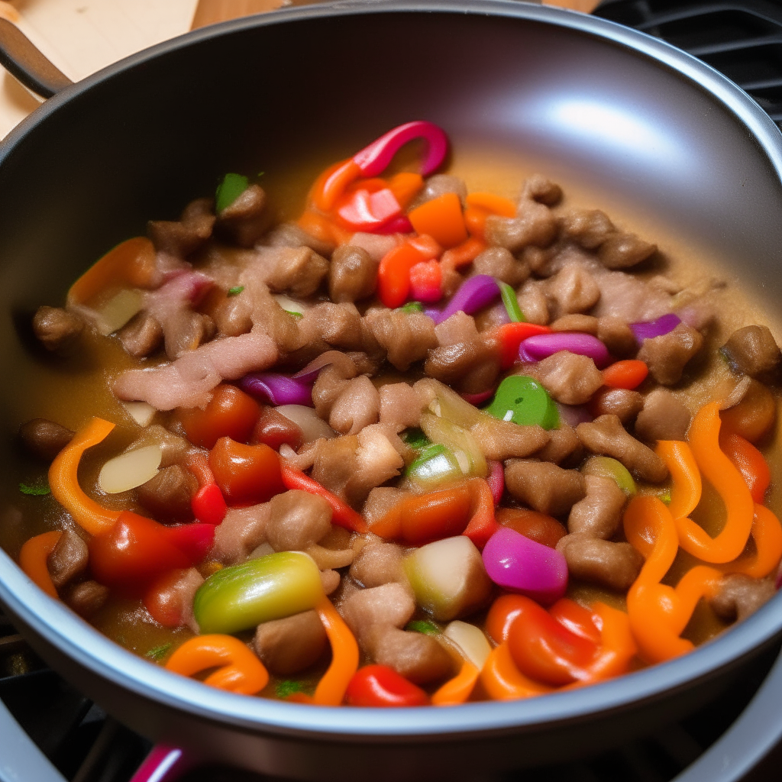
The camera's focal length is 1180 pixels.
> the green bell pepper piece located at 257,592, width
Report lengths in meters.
About 0.019 meters.
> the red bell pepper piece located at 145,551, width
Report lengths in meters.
About 0.022 meters.
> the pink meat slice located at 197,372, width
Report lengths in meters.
About 0.019 meters.
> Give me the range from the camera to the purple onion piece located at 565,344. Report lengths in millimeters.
About 436 millimeters.
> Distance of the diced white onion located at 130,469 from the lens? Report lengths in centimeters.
About 40.2 centimeters.
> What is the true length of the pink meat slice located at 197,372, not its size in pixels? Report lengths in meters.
About 0.059 meters.
